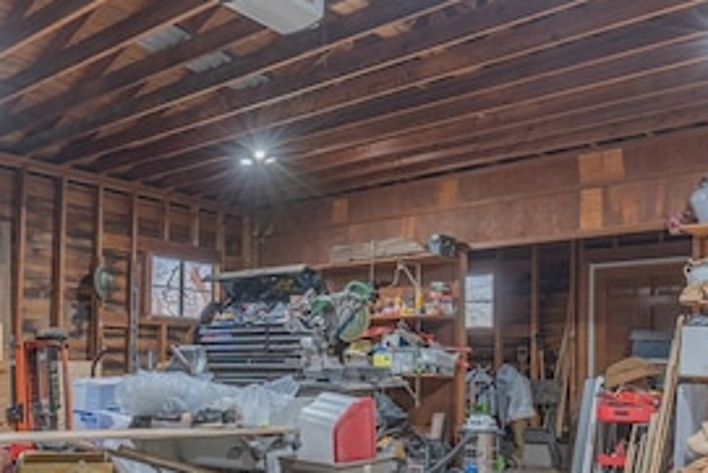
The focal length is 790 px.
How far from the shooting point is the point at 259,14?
3.86m

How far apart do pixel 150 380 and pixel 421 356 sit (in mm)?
3074

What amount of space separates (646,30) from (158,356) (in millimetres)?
5397

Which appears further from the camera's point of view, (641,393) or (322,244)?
(322,244)

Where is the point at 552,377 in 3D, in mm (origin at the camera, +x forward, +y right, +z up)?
(9578, 2240, -1680)

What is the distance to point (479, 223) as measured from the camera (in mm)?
8359

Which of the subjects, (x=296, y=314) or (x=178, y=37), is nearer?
(x=178, y=37)

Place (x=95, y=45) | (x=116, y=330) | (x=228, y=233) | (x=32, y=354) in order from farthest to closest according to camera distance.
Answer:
1. (x=228, y=233)
2. (x=116, y=330)
3. (x=32, y=354)
4. (x=95, y=45)

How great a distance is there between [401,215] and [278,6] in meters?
5.22

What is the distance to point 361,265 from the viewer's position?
8709 millimetres

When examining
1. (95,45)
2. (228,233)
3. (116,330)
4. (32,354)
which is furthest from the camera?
(228,233)

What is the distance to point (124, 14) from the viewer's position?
5.36m

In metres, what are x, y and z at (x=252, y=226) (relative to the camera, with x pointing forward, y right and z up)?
(9.79, -1.29, 0.12)

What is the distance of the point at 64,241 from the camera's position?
755 centimetres

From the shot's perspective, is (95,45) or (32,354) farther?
(32,354)

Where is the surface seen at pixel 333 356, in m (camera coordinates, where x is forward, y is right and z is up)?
(7.06, -0.20, -1.09)

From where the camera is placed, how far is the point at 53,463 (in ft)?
11.3

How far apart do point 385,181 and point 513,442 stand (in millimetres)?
3304

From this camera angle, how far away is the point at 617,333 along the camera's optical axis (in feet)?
31.1

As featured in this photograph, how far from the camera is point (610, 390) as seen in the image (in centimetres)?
851

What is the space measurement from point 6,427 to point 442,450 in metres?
4.04

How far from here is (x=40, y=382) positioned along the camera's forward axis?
6.24 meters

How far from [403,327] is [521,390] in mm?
1847
